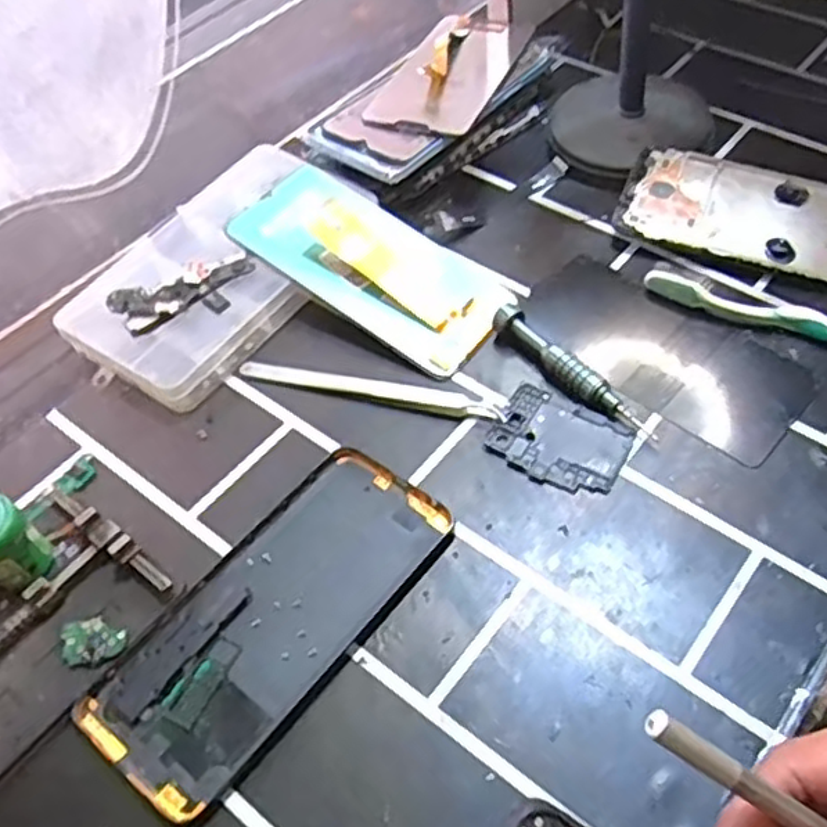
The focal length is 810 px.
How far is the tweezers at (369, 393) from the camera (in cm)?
41.4
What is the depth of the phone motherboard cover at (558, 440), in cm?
39.7
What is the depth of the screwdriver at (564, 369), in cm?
41.2
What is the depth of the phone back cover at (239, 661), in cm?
35.2
